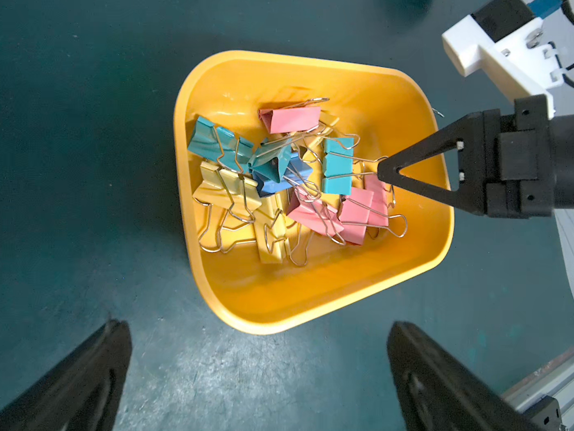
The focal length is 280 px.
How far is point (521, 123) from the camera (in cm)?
16.3
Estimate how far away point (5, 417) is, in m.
0.062
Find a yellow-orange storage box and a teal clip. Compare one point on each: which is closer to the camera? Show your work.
Yellow-orange storage box: pixel (297, 305), depth ≈ 17.9 cm
Teal clip: pixel (336, 165), depth ≈ 25.7 cm
Compare the depths: 17.9 < 25.7
Closer: yellow-orange storage box
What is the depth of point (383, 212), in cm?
27.1
